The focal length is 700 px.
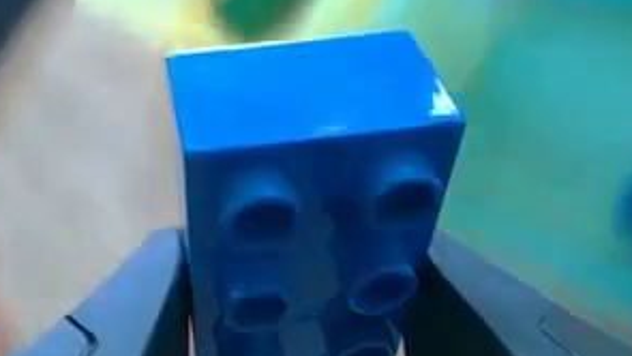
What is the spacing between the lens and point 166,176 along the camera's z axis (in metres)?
0.393

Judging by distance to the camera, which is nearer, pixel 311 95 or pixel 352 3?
pixel 311 95

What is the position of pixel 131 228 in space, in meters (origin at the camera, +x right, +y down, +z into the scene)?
(-0.106, 0.029, 0.391)

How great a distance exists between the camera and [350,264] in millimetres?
86

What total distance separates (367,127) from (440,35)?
0.779 ft

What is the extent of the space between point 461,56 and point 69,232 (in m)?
0.254

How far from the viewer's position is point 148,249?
95mm

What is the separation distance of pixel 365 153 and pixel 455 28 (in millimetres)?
245

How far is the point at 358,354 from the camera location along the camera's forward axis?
0.102 meters

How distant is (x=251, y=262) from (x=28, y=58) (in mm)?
501

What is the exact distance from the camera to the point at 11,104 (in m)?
0.508

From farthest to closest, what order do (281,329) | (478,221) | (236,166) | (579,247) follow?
(478,221) > (579,247) > (281,329) > (236,166)

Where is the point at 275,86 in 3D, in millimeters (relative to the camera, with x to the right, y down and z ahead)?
(-5, -10, 77)

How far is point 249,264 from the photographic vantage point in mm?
82

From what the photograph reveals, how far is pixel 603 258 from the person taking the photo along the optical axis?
265 millimetres

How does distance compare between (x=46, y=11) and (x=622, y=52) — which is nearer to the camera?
(x=622, y=52)

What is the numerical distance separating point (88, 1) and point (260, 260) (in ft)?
1.179

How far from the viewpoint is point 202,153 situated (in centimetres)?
7.0

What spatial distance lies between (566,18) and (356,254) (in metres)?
0.255

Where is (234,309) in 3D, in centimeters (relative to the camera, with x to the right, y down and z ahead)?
(-1.0, 1.6, 8.4)

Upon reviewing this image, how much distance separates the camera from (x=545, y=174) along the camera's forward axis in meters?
0.286

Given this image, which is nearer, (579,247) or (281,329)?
(281,329)

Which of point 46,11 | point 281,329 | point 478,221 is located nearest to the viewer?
point 281,329
